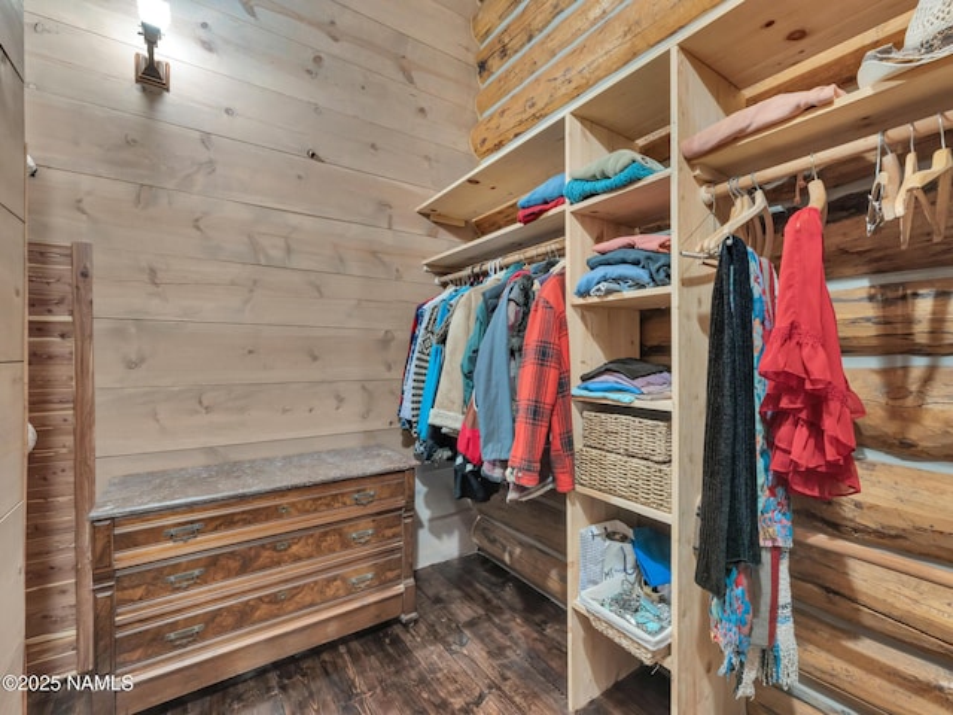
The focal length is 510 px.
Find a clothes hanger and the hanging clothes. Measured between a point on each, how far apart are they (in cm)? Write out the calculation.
Clothes hanger: pixel (919, 197), depth ≈ 99.3 cm
Hanging clothes: pixel (728, 428), depth ≈ 112.7 cm
Gap across the image ≈ 55.7 cm
Depth gap = 112.7 - 99.3 = 13.4 cm
Straight-line distance = sqrt(gap across the image^2 + depth gap^2) = sqrt(55.7^2 + 13.4^2) = 57.3 cm
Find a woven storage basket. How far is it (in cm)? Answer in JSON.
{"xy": [626, 477], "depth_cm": 139.4}
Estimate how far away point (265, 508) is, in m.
1.62
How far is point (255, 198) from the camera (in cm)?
196.1
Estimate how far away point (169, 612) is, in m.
1.48
